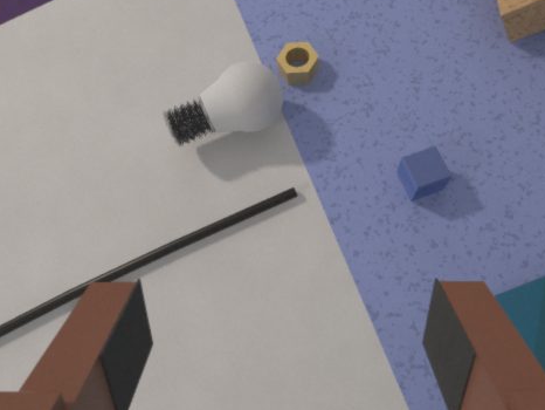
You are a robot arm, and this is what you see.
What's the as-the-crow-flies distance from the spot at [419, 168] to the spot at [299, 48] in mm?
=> 122 millimeters
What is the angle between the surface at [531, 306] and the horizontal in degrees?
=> 90 deg
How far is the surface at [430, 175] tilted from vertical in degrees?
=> 89 deg
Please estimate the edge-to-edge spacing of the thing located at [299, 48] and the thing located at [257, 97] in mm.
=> 13 millimeters
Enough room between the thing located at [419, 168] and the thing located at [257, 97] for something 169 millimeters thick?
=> no
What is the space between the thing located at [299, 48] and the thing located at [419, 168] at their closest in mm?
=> 89 millimeters
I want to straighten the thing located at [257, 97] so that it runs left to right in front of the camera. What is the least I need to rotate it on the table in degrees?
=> 22 deg
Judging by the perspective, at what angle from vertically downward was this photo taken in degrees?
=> 22 deg
